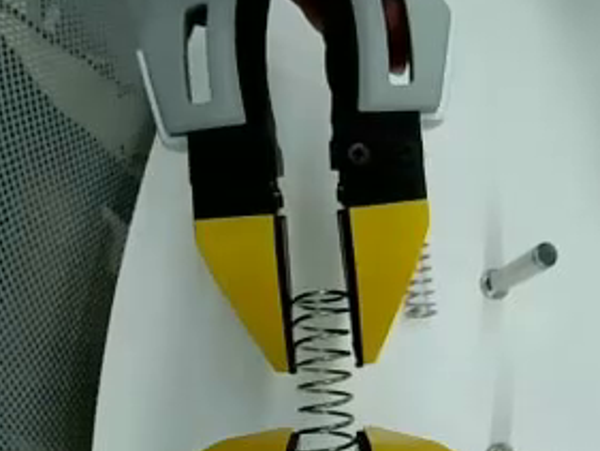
**Question:** I need the actual distance from the loose spring seen at <423, 291> to the spot at pixel <472, 377>, not the on-screen one.
**Answer:** They're about 5.1 cm apart.

**Question:** Estimate how far from the lens the spot at pixel <28, 167> is.
**Answer:** The spot at pixel <28, 167> sits about 20.0 cm away.

**Question:** i need the depth for the loose spring seen at <423, 291>
**Answer:** It's about 22.3 cm away.

